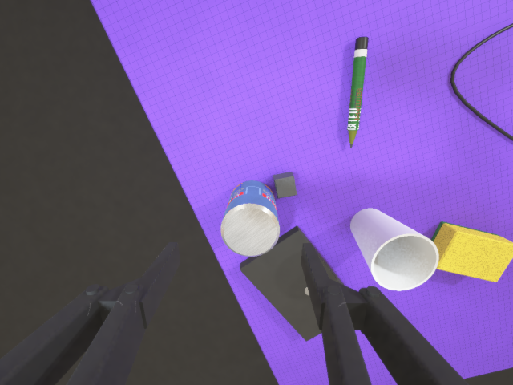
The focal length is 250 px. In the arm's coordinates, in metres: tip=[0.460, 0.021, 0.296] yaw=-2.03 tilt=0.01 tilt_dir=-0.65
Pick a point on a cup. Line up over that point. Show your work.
Cup: pixel (397, 255)
Spot straight below the gripper: (252, 159)
Error right in the image ≈ 0.219 m
Error up in the image ≈ -0.135 m
Image right, in the arm's axes = (cos(yaw), sin(yaw)) = (cos(-2.03), sin(-2.03)) = (-0.443, -0.896)
Image up, in the arm's axes = (-sin(yaw), cos(yaw)) = (0.896, -0.443)
Move = error right * image right + error up * image up = 0.219 * (-0.443, -0.896) + (-0.135) * (0.896, -0.443) = (-0.218, -0.136) m
New position = tip + move = (0.460, 0.021) + (-0.218, -0.136) = (0.242, -0.115) m
Distance to move = sqrt((-0.218)^2 + (-0.136)^2) = 0.257 m
Lined up before moving (within 0.02 m)? 0.257 >= 0.02, so no
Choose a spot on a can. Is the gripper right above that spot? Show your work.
Can: pixel (251, 220)
Spot straight below the gripper: (252, 159)
Error right in the image ≈ 0.002 m
Error up in the image ≈ -0.053 m
Image right, in the arm's axes = (cos(yaw), sin(yaw)) = (cos(-2.03), sin(-2.03)) = (-0.443, -0.896)
Image up, in the arm's axes = (-sin(yaw), cos(yaw)) = (0.896, -0.443)
Move = error right * image right + error up * image up = 0.002 * (-0.443, -0.896) + (-0.053) * (0.896, -0.443) = (-0.048, 0.022) m
New position = tip + move = (0.460, 0.021) + (-0.048, 0.022) = (0.412, 0.043) m
Distance to move = sqrt((-0.048)^2 + 0.022^2) = 0.053 m
Lined up (within 0.02 m)? 0.053 >= 0.02, so no
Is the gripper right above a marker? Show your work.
Marker: pixel (357, 87)
Spot straight below the gripper: (252, 159)
Error right in the image ≈ 0.145 m
Error up in the image ≈ 0.103 m
Image right, in the arm's axes = (cos(yaw), sin(yaw)) = (cos(-2.03), sin(-2.03)) = (-0.443, -0.896)
Image up, in the arm's axes = (-sin(yaw), cos(yaw)) = (0.896, -0.443)
Move = error right * image right + error up * image up = 0.145 * (-0.443, -0.896) + 0.103 * (0.896, -0.443) = (0.028, -0.176) m
New position = tip + move = (0.460, 0.021) + (0.028, -0.176) = (0.488, -0.155) m
Distance to move = sqrt(0.028^2 + (-0.176)^2) = 0.178 m
Lined up (within 0.02 m)? 0.178 >= 0.02, so no
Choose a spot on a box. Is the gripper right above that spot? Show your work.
Box: pixel (287, 281)
Spot straight below the gripper: (252, 159)
Error right in the image ≈ 0.060 m
Error up in the image ≈ -0.211 m
Image right, in the arm's axes = (cos(yaw), sin(yaw)) = (cos(-2.03), sin(-2.03)) = (-0.443, -0.896)
Image up, in the arm's axes = (-sin(yaw), cos(yaw)) = (0.896, -0.443)
Move = error right * image right + error up * image up = 0.060 * (-0.443, -0.896) + (-0.211) * (0.896, -0.443) = (-0.216, 0.040) m
New position = tip + move = (0.460, 0.021) + (-0.216, 0.040) = (0.244, 0.061) m
Distance to move = sqrt((-0.216)^2 + 0.040^2) = 0.220 m
Lined up (within 0.02 m)? 0.220 >= 0.02, so no
